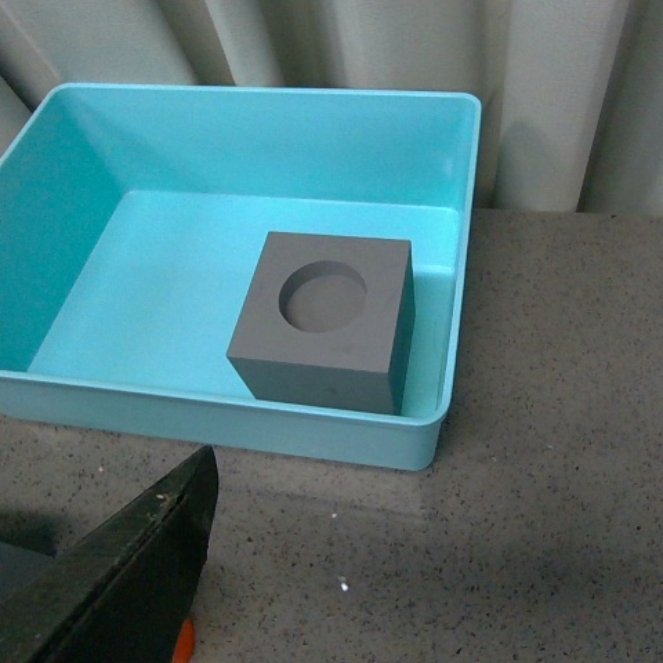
how far do I still have to push forward to be even with the blue box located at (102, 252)
(in cm) A rough figure will do. -> 35
What depth does the camera see the cube located at (323, 330) at (cm)? A rough figure will do. -> 31
How far do the fingertips need to slide left or right to match up with the blue box (cm)? A rough figure will do. Count right as positive. -> -24
Side of the cube located at (323, 330) with respect to the end effector: left or right? -> left
